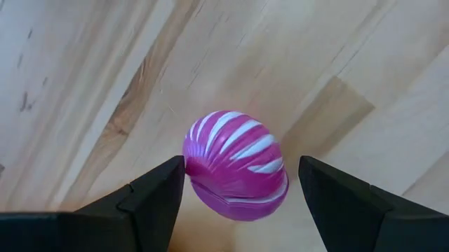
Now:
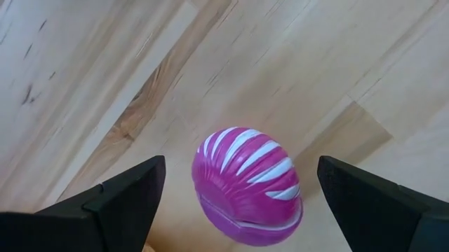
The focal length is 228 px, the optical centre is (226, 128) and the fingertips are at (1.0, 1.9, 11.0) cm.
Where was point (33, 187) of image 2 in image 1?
[41, 188]
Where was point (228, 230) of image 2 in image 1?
[218, 207]
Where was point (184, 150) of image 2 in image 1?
[176, 138]
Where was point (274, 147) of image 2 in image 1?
[254, 125]
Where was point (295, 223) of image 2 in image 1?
[283, 194]
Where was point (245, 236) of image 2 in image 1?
[235, 211]
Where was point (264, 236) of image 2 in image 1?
[253, 209]
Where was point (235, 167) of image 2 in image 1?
[218, 147]
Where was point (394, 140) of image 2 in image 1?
[377, 110]
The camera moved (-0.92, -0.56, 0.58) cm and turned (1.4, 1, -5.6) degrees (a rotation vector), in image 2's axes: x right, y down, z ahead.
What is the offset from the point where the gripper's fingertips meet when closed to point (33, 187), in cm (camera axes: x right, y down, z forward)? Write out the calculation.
In image 1: (41, 188)
Lens distortion: small
With the camera's turn undone = (41, 188) rotated by (-1.4, -1, 5.6) degrees = (28, 176)
Parallax in y = 176 − 187 = -11 px
Pixels from centre = 176 − 128 = 48 px
Depth = (focal length × move down − pixels from centre × move ahead) ÷ parallax = (228 × (-0.56) − 48 × 0.58) ÷ (-11) = (-127.68 − 27.84) ÷ (-11) = -155.52 ÷ (-11) = 14.1 cm
Right of the camera ≈ -12.1 cm
Down from the camera ≈ 3.8 cm
Offset = (right, down, depth) − fingertips = (-12.1, 3.8, 14.1) − (1.0, 1.9, 11.0) = (-13.1, 1.9, 3.1) cm
Between the fingers? no
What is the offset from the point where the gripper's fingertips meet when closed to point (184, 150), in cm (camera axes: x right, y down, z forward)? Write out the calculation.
In image 1: (176, 138)
Lens distortion: small
With the camera's turn undone = (176, 138) rotated by (-1.4, -1, 5.6) degrees = (171, 138)
Parallax in x = 171 − 184 = -13 px
Pixels from centre = 171 − 226 = -55 px
Depth = (focal length × move right − pixels from centre × move ahead) ÷ parallax = (228 × (-0.92) − (-55) × 0.58) ÷ (-13) = (-209.76 − (-31.9)) ÷ (-13) = -177.86 ÷ (-13) = 13.7 cm
Right of the camera = (x − centre x) × depth ÷ focal length = (184 − 226) × 13.7 ÷ 228 = -2.5 cm
Down from the camera = (y − centre y) × depth ÷ focal length = (150 − 128) × 13.7 ÷ 228 = 1.3 cm
Offset = (right, down, depth) − fingertips = (-2.5, 1.3, 13.7) − (1.0, 1.9, 11.0) = (-3.5, -0.6, 2.7) cm
Between the fingers? no
